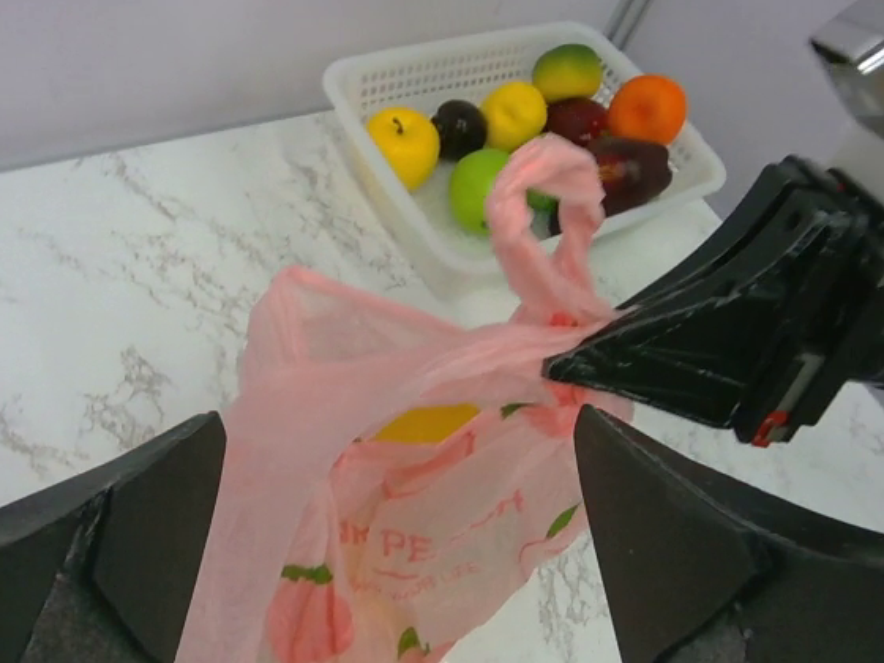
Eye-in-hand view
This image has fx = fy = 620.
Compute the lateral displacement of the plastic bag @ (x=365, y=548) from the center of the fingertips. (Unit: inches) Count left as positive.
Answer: 0.8
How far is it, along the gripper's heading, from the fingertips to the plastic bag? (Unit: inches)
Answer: 2.2
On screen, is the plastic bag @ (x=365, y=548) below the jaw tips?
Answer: yes
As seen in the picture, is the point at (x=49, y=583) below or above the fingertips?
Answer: below
